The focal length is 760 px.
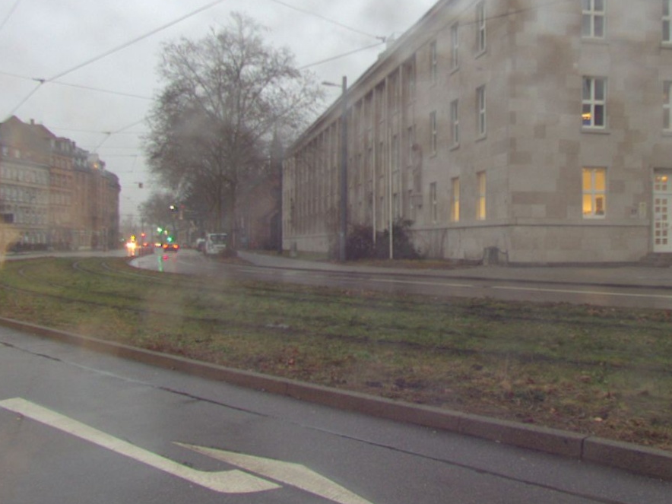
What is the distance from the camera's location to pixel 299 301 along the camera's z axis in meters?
17.2

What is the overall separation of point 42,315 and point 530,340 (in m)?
9.21

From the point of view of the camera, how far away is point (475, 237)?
32.1 meters

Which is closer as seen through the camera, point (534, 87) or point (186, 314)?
point (186, 314)

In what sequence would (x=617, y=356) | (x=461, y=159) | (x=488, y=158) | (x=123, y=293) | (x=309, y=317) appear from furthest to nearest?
(x=461, y=159), (x=488, y=158), (x=123, y=293), (x=309, y=317), (x=617, y=356)

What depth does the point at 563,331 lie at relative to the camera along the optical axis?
36.9 feet

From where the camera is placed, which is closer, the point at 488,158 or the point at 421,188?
the point at 488,158

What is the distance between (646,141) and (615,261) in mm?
4915

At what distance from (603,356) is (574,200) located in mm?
21803

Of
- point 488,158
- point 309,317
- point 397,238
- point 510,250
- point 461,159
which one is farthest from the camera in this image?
point 397,238

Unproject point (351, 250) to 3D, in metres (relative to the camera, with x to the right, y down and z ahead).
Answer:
(0.85, -0.09, 38.46)

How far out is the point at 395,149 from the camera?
46.8 metres

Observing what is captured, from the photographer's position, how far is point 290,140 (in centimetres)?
5124

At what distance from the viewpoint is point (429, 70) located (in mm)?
38527

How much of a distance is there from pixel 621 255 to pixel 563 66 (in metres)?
7.56

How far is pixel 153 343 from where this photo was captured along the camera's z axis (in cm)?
991

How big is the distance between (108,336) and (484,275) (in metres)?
16.9

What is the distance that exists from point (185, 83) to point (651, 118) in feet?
118

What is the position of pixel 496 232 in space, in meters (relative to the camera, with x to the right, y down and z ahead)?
(6.44, -0.77, 29.82)

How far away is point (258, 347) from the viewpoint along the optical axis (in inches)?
377

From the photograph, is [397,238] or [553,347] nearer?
[553,347]

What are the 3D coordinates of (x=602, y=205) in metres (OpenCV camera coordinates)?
(11.81, -1.98, 32.91)

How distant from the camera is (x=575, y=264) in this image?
95.4 feet
